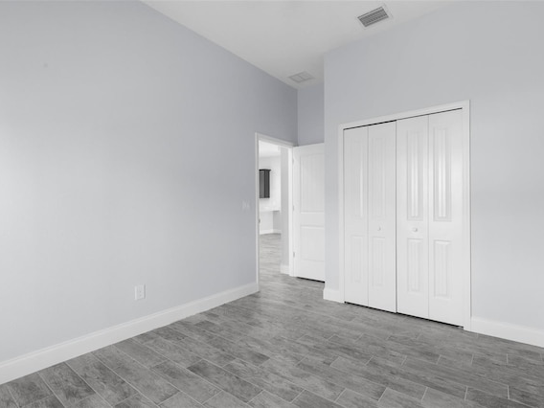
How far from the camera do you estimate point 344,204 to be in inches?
147

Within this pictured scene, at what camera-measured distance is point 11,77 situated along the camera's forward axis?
2259 mm

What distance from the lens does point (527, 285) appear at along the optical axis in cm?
253

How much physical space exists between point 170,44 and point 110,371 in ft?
10.2

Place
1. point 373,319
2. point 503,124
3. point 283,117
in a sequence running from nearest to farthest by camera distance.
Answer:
1. point 503,124
2. point 373,319
3. point 283,117

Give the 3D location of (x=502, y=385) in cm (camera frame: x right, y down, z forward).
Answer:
(156, 122, 197)

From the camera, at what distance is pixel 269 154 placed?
1118cm

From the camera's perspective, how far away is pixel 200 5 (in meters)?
3.03

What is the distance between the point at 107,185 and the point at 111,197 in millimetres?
116

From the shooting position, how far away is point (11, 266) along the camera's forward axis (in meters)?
2.26

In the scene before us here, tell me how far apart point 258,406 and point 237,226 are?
240cm

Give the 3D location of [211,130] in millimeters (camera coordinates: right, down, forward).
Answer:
(-725, -881, 3670)

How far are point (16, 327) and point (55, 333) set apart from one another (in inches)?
10.4

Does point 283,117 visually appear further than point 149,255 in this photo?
Yes

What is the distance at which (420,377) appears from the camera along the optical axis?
208cm

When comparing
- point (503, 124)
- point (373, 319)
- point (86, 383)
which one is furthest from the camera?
point (373, 319)

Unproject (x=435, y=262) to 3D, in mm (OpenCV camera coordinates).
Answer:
(1683, 606, 3036)

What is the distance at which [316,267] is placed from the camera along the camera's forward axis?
4762mm

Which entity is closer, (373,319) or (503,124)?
(503,124)

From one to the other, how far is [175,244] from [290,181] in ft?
7.74

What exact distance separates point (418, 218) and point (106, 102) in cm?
323

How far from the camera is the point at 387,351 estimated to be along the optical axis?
2.48 meters

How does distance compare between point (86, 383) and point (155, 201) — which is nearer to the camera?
point (86, 383)
